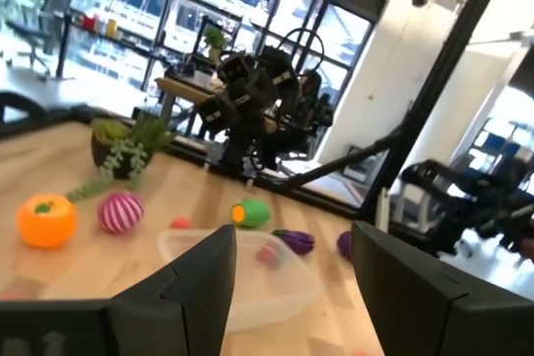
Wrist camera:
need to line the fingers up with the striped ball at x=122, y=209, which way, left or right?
I'd say left.
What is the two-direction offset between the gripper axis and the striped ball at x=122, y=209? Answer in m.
It's 0.179 m left and 0.107 m down in the gripper's frame.
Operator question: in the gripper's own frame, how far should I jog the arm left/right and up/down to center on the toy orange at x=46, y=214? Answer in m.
The in-plane displacement from the gripper axis to the toy orange at x=46, y=214 amounts to 0.224 m left and 0.082 m down.
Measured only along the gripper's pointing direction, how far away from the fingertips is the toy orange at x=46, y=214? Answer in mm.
About 187 mm, forward only.
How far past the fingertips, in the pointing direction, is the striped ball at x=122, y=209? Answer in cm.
Something like 25.3 cm.
